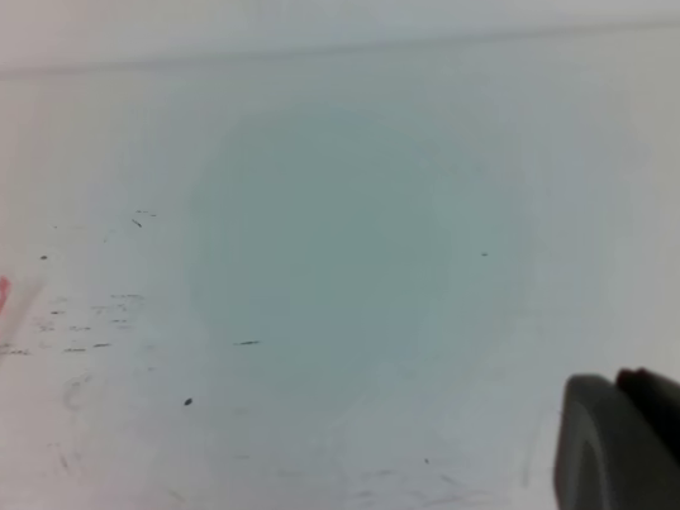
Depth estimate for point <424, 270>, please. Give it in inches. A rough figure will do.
16in
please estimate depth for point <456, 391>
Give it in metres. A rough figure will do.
0.33m
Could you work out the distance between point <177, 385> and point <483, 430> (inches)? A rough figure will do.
5in
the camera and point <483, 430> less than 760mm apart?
Yes
